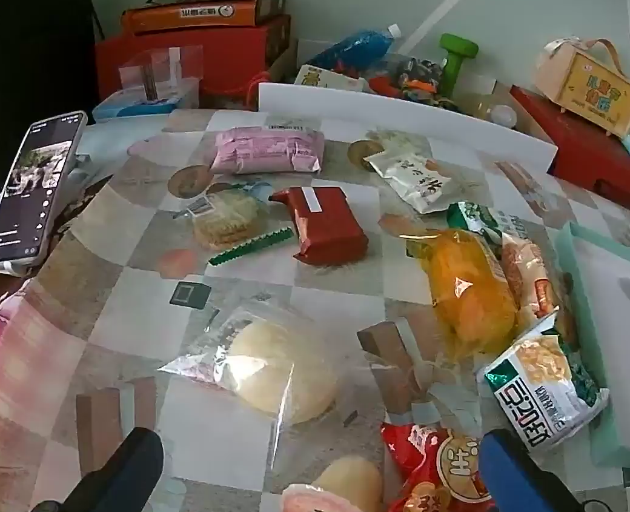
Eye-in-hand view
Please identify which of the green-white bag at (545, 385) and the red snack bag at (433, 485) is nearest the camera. The red snack bag
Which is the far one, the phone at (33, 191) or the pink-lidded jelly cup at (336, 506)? The phone
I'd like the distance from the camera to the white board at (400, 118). 443 millimeters
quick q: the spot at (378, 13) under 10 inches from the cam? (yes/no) No
